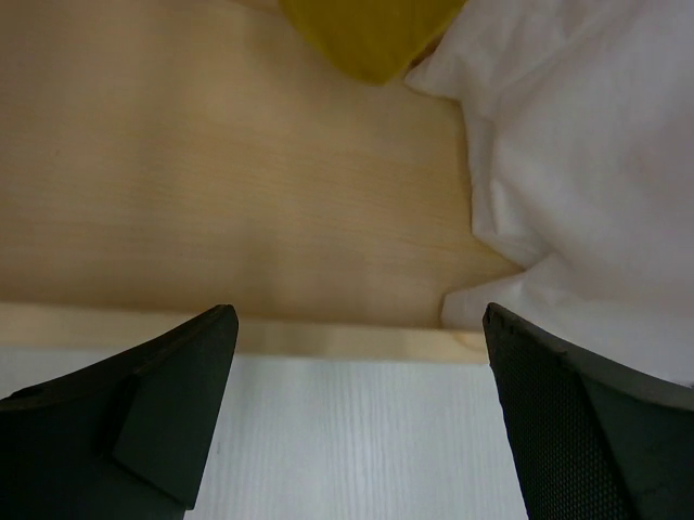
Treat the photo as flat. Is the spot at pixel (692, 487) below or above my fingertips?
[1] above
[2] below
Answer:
[2]
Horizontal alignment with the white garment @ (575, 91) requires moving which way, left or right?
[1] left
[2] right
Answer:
[2]
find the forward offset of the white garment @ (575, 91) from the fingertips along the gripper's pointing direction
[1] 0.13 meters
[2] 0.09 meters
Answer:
[1]
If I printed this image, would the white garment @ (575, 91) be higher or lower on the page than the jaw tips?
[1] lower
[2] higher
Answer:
[2]
